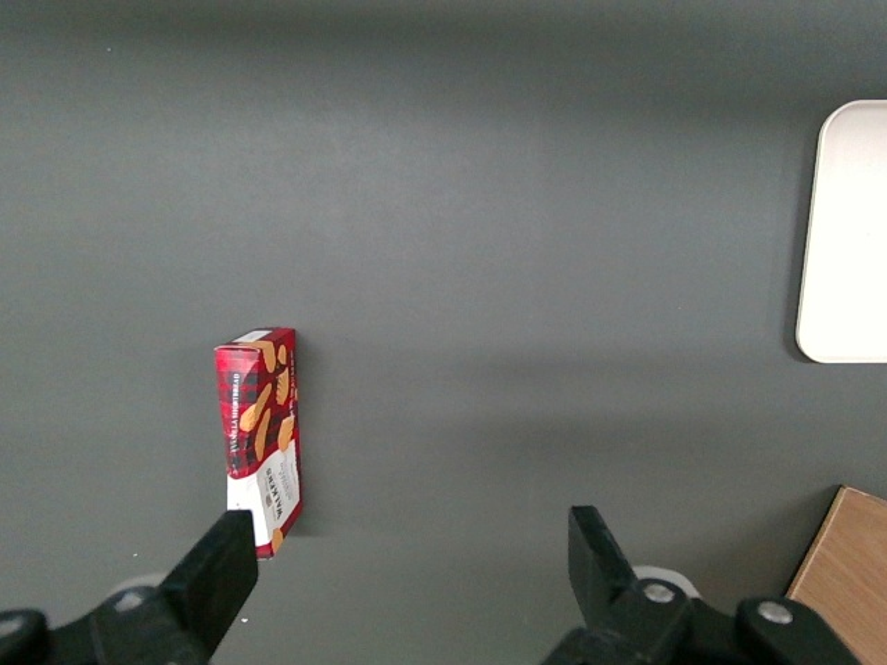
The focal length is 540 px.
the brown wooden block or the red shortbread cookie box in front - The red shortbread cookie box.
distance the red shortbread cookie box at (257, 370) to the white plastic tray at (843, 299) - 57.4 centimetres.
